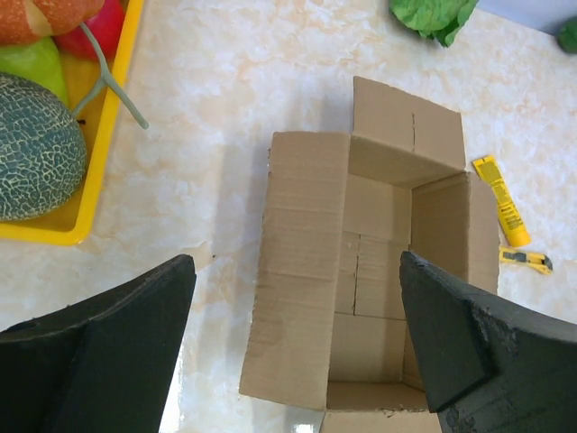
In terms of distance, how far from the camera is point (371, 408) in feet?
1.085

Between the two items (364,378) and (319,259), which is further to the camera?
(364,378)

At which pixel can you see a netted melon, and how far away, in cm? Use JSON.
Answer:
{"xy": [35, 149], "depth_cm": 25.8}

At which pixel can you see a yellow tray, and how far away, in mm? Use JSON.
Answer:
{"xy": [111, 126], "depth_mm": 326}

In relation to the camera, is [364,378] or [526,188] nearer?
[364,378]

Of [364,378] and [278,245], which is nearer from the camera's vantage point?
[278,245]

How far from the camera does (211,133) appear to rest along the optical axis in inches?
16.55

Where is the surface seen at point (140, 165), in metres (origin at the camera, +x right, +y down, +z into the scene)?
(-0.169, -0.057, 0.387)

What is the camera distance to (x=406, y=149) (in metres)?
0.387

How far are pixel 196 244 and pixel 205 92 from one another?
18.4 centimetres

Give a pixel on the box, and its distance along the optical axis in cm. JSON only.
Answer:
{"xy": [361, 271], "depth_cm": 45.8}

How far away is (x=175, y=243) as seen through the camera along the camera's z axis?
387 millimetres

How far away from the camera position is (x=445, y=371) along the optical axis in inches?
4.01

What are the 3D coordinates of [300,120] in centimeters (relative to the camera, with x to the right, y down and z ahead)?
(1.0, -12.8, 46.6)

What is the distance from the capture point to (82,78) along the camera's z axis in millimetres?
377

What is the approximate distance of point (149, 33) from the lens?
0.413m

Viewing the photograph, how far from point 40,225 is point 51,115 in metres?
0.114

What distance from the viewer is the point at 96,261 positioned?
14.08 inches

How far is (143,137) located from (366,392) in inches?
14.80

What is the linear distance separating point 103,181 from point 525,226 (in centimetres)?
59.2
